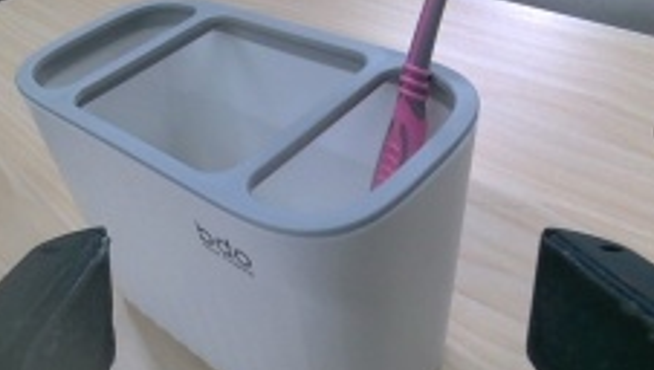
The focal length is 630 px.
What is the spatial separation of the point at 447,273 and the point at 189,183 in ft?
0.285

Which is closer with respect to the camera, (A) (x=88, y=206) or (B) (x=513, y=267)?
(A) (x=88, y=206)

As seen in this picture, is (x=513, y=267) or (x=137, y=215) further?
(x=513, y=267)

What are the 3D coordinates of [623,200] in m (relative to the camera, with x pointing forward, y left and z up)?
(0.304, -0.136, -0.008)

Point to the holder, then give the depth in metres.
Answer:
[264,229], 0.143 metres

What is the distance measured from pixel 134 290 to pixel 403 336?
0.121 metres

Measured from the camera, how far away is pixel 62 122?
189 mm

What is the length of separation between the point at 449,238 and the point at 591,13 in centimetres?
189.2

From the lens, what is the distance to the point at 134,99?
8.56 inches

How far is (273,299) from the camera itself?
0.162m

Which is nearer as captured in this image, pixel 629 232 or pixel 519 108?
pixel 629 232

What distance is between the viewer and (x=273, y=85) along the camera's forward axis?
234 millimetres

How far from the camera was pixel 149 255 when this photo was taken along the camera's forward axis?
20.8 cm

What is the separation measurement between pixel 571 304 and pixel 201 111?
18.8 centimetres

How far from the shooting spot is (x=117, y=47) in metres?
0.240

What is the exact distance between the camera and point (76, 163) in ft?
0.669

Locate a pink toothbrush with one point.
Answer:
(429, 27)

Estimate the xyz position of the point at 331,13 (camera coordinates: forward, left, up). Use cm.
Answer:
(48.5, -0.2, 12.9)

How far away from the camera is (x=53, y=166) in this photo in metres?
0.360
